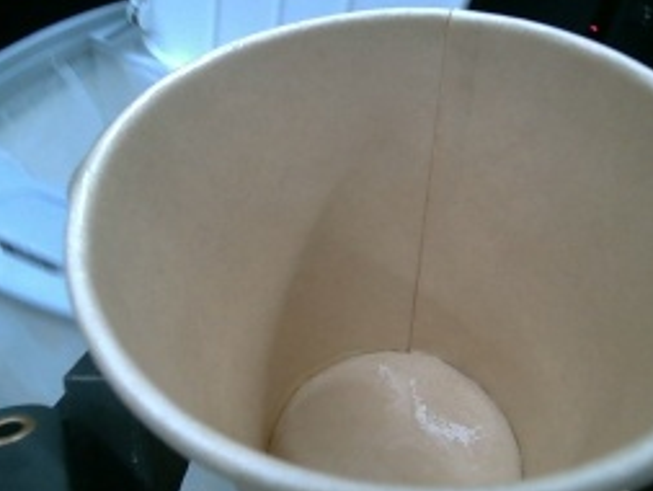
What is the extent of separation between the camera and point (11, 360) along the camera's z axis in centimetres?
18.8

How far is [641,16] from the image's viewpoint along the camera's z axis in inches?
55.80

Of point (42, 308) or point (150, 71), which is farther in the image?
point (150, 71)

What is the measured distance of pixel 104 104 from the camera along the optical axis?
0.945 feet

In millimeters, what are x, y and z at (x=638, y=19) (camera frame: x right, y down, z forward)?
(799, -576, 1425)

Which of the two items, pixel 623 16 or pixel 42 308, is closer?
pixel 42 308

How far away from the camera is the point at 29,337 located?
0.17 meters

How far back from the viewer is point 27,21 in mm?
1292

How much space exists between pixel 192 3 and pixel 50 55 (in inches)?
2.72

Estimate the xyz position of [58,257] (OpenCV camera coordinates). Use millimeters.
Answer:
(-77, 3, 161)

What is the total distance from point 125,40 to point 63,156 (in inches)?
2.60

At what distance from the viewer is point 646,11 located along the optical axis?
55.71 inches

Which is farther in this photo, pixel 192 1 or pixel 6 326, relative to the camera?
pixel 192 1

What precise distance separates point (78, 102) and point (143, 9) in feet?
0.18

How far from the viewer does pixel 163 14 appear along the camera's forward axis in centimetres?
27.9

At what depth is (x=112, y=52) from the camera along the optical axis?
27.8 centimetres
